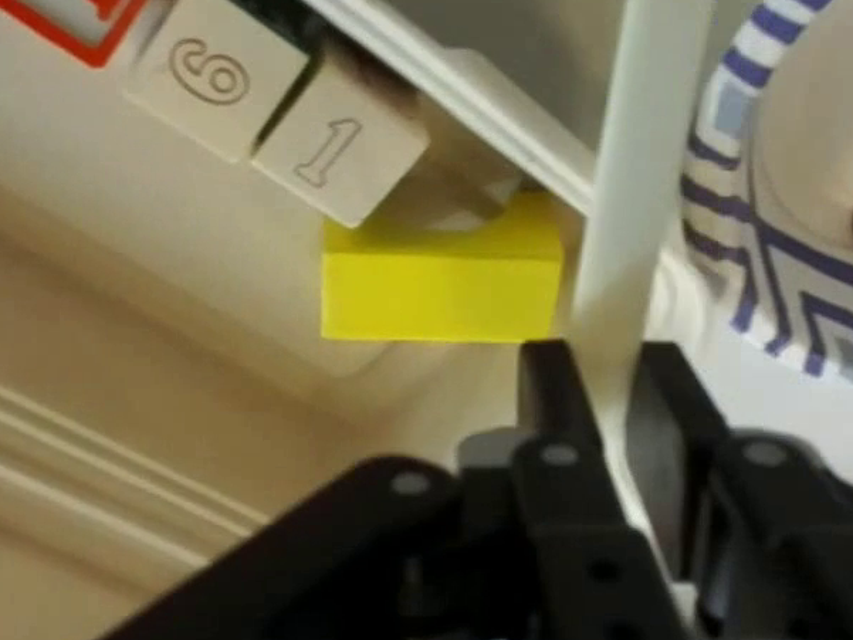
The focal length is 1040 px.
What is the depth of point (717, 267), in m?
0.258
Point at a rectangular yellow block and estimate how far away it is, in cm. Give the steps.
Location: (422, 285)
Endpoints: (322, 274), (560, 266)
Apparent size = √((560 - 322)² + (274 - 266)²) = 238 px
Actual size ≈ 6.0 cm
Depth = focal length · actual size / apparent size = 1040 · 6.0 / 238 = 26.2 cm
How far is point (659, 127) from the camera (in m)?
0.146
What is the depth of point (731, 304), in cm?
26.5
